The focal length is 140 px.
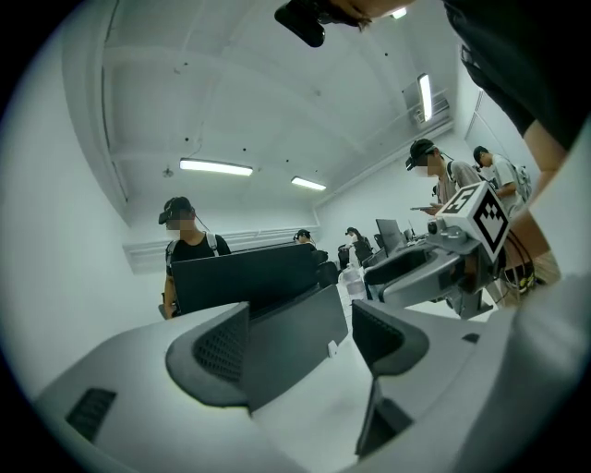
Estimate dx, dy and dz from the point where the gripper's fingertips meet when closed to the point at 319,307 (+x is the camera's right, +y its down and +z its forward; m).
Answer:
(0.076, 0.209, 0.352)

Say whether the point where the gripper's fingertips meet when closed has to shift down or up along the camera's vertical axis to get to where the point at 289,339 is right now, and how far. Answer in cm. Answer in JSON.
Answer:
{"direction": "down", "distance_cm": 25.7}

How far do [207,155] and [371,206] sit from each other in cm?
413.3

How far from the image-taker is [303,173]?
3722mm

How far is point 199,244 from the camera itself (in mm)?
861

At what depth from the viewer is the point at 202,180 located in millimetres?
2705

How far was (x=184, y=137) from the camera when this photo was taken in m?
1.669

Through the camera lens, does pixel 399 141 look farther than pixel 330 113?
Yes

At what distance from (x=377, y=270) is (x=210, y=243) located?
1.028 m

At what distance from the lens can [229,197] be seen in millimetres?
3390

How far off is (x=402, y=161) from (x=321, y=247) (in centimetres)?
359.0

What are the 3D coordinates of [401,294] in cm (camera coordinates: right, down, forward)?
(9.8, 5.7, 10.7)

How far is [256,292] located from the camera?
486 millimetres

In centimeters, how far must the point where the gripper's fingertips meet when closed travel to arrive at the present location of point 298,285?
54.9

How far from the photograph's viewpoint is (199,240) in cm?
86.7

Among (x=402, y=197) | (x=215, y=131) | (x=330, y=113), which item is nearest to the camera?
(x=215, y=131)

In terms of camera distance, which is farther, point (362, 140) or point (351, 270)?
point (362, 140)

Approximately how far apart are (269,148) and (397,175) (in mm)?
3245

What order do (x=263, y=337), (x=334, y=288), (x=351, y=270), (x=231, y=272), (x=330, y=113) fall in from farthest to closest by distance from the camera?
(x=330, y=113) → (x=351, y=270) → (x=334, y=288) → (x=231, y=272) → (x=263, y=337)

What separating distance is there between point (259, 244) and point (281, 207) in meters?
1.394

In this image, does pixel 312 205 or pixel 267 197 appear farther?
pixel 312 205

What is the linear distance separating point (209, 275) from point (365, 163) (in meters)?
4.653

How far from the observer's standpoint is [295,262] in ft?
2.140

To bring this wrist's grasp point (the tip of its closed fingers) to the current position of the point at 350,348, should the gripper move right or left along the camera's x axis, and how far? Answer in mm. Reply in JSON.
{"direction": "right", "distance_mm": 201}

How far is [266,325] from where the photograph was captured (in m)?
0.330

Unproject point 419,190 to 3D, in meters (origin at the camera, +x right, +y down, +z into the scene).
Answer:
(2.989, -1.059, 2.645)

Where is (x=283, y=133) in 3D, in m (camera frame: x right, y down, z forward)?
(-0.250, -1.990, 2.386)
